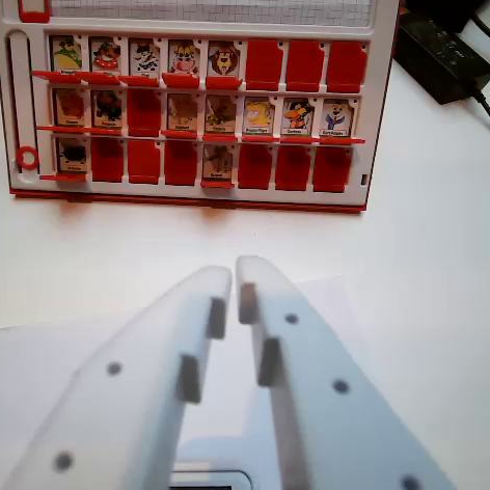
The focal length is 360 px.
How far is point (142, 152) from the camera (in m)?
0.301
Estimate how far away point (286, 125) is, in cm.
29.2
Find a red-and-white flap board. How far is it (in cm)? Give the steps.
Position in the image: (190, 195)
Edge pixels: (2, 102), (383, 102)
Span in the image = 383 − 2 = 381 px
Real span ≈ 30.3 cm
Depth = focal length × real span / span in the image = 360 × 30.3 / 381 = 28.6 cm
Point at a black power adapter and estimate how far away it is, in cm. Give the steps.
Position in the image: (444, 56)
Edge pixels: (417, 80), (456, 35)
Span in the image = √((456 − 417)² + (80 − 35)²) = 60 px
Real span ≈ 6.0 cm
Depth = focal length × real span / span in the image = 360 × 6.0 / 60 = 36.0 cm
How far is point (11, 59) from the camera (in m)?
0.283
